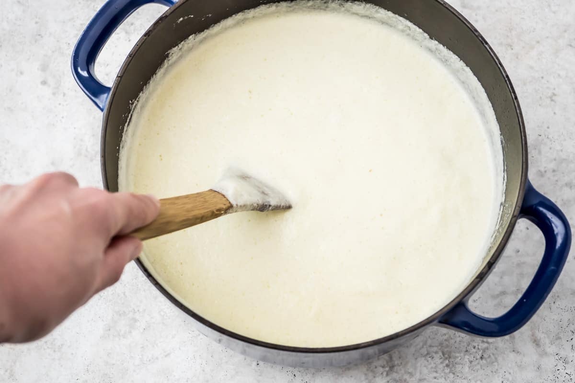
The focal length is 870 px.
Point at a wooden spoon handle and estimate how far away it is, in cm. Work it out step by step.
Location: (184, 213)
Edge pixels: (130, 233), (226, 198)
Apparent size = sqrt((226 - 130)**2 + (233 - 198)**2) = 102 px
Actual size ~ 5.6 cm
Distance = focal length * actual size / apparent size = 870 * 5.6 / 102 = 47.8 cm
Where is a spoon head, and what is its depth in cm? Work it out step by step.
Location: (250, 193)
Edge pixels: (218, 181), (291, 208)
Apparent size = sqrt((291 - 218)**2 + (208 - 181)**2) = 78 px
Actual size ~ 5.0 cm
Distance = focal length * actual size / apparent size = 870 * 5.0 / 78 = 55.8 cm
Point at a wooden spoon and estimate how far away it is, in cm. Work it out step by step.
Location: (213, 204)
Edge pixels: (130, 234), (276, 189)
Apparent size = sqrt((276 - 130)**2 + (234 - 189)**2) = 153 px
Actual size ~ 9.2 cm
Distance = focal length * actual size / apparent size = 870 * 9.2 / 153 = 52.3 cm
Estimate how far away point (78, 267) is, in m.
0.381
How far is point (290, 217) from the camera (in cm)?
59.3
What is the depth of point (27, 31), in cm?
71.5
